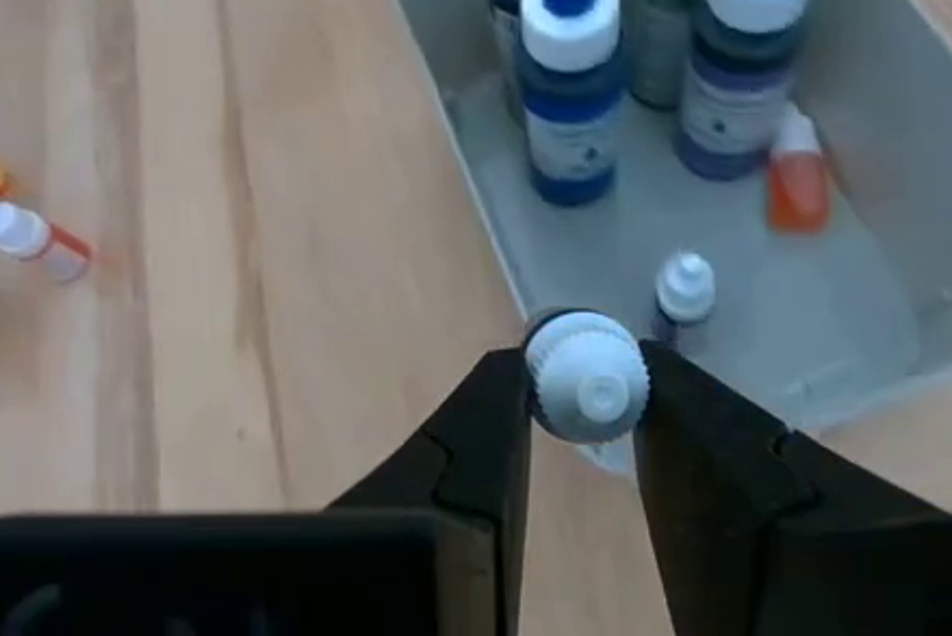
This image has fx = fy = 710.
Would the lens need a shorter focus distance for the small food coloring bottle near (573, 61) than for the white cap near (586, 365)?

no

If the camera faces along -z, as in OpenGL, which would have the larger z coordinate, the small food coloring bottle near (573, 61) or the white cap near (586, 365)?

the white cap

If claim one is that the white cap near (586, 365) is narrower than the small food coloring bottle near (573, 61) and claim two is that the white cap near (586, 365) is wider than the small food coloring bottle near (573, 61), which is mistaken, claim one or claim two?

claim two

